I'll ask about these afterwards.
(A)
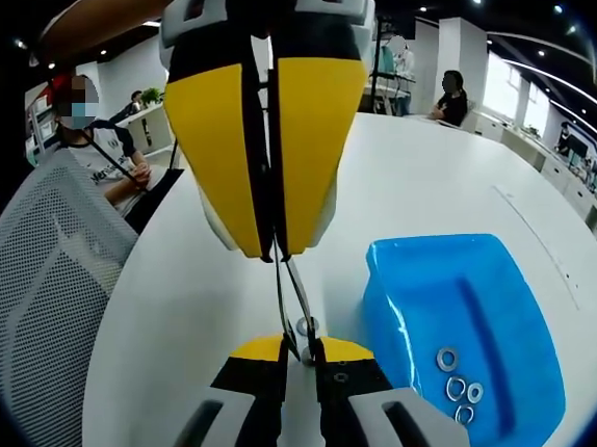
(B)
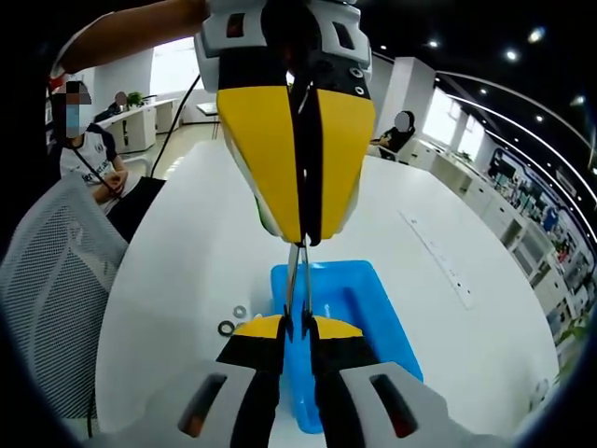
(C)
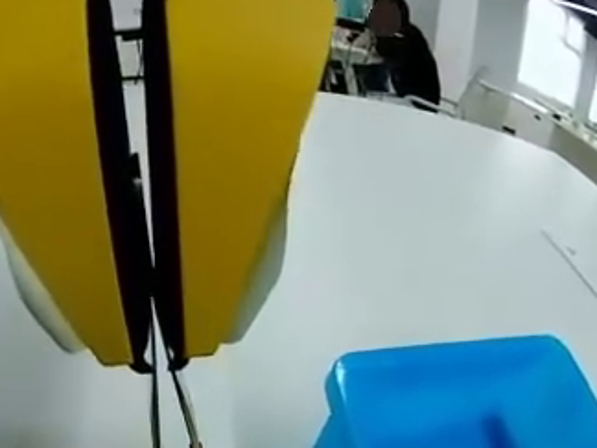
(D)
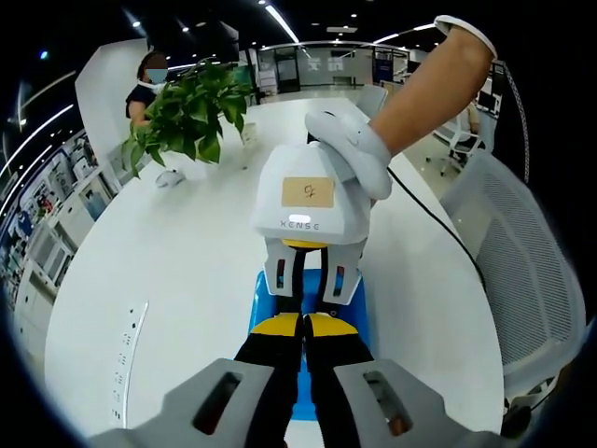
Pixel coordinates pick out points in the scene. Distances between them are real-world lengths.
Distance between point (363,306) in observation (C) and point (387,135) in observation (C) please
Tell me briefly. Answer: Estimated: 38.1 cm.
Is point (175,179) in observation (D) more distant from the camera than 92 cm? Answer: no
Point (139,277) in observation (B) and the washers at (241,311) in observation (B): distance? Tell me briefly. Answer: It comes to 15.4 cm.
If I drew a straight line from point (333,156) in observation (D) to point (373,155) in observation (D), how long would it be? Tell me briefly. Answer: It comes to 2.2 cm.
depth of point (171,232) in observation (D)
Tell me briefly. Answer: Point (171,232) in observation (D) sits about 37.5 cm away.
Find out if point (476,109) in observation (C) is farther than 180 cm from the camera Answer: yes
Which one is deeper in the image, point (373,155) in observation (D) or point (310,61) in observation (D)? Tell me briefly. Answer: Point (310,61) in observation (D).
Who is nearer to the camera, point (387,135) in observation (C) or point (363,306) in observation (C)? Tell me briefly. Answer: Point (363,306) in observation (C) is closer.
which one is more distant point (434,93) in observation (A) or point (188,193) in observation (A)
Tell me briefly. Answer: Point (434,93) in observation (A) is further.
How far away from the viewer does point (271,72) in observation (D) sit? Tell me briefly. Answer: 489.9 cm or so.
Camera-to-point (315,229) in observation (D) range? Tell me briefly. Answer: 9.6 cm, roughly.
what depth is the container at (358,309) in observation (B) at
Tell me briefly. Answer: Close to 23.0 cm.
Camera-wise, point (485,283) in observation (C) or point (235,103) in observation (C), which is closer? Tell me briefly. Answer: It looks like point (235,103) in observation (C) is nearer.
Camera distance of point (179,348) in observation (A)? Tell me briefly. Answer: About 12.2 cm.
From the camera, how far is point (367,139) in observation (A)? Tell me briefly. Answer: Approximately 42.9 cm.
